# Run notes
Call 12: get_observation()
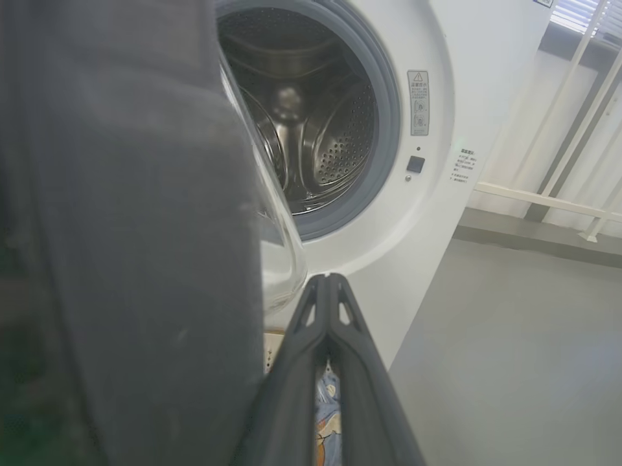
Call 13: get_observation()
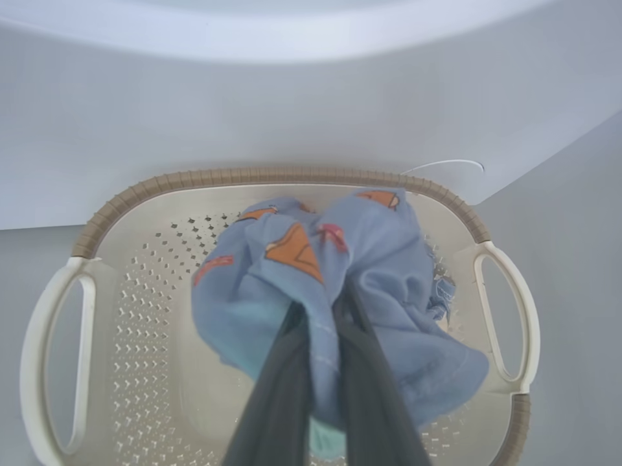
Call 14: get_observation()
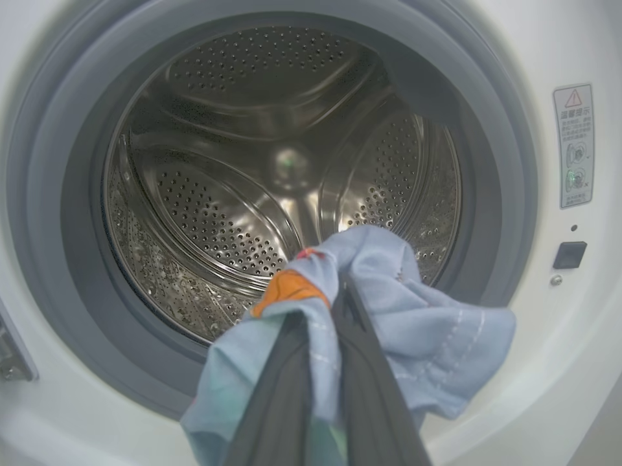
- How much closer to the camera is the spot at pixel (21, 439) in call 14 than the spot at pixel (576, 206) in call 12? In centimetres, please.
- 114.4 cm
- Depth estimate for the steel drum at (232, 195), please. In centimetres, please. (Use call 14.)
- 50.0 cm
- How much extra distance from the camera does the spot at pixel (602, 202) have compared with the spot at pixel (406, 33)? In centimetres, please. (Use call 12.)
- 102.9 cm
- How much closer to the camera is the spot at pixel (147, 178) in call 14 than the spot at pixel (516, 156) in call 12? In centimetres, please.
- 84.5 cm
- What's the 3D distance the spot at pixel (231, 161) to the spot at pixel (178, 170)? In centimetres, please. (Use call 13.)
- 3.4 cm
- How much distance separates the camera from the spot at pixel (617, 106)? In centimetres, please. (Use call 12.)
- 114.5 cm
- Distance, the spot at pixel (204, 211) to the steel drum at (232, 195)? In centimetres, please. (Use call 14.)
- 5.1 cm
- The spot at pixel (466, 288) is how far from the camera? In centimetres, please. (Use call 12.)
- 101.7 cm
